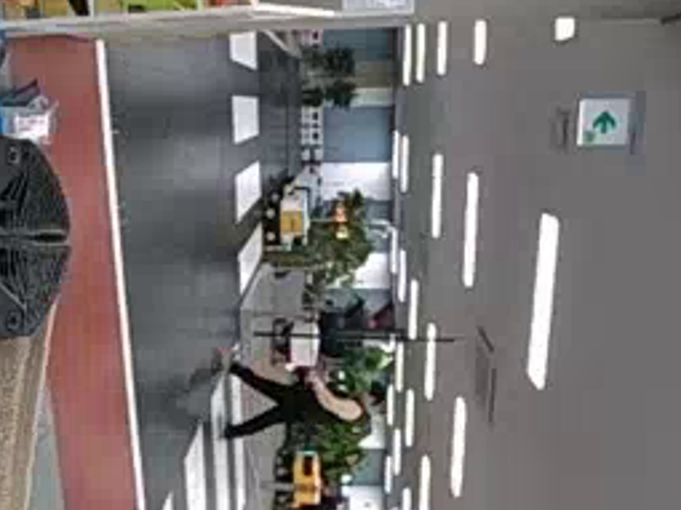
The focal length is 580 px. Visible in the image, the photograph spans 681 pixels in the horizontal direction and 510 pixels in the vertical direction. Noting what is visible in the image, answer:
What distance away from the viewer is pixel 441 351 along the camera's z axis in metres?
8.28

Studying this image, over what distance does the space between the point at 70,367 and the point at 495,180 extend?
4.34m

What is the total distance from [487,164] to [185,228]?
10.357 ft

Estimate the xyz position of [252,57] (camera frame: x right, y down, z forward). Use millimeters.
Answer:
(-1218, -2719, 7781)

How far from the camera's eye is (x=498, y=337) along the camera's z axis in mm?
5700

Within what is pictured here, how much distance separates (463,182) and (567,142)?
127.32 inches

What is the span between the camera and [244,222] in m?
7.28

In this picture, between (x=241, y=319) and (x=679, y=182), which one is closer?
(x=679, y=182)

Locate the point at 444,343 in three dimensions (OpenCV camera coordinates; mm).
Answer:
(1353, 1171, 7994)

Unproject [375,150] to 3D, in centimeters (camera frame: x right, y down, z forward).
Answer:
(57.7, -183.5, 1028.7)

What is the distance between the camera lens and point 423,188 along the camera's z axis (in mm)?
9676

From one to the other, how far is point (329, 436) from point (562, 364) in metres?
6.32

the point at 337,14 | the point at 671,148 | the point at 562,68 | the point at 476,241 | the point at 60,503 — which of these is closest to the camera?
the point at 337,14

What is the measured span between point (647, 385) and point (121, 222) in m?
2.86

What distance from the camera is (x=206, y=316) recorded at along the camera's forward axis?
525.8 cm

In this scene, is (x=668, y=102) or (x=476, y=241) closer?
(x=668, y=102)

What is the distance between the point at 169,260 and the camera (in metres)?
4.16

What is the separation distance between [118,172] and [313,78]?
24.595 ft

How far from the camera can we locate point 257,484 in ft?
25.82

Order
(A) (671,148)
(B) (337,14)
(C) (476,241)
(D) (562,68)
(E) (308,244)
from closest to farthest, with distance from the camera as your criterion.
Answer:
(B) (337,14) → (A) (671,148) → (D) (562,68) → (C) (476,241) → (E) (308,244)

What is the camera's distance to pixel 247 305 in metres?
7.25

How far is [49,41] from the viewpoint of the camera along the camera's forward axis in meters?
2.36

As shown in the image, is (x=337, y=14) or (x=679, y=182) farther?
(x=679, y=182)
